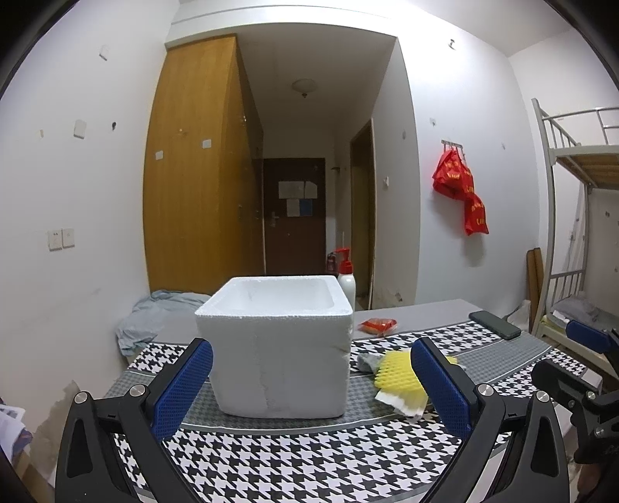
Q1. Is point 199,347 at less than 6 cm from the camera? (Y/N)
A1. N

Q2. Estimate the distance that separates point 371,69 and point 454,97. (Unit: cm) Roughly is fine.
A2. ~97 cm

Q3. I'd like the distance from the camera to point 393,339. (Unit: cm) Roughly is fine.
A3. ~49 cm

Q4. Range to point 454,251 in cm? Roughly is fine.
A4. ~146 cm

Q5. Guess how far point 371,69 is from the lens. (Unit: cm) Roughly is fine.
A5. ~171 cm

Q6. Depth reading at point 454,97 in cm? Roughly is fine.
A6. ~123 cm

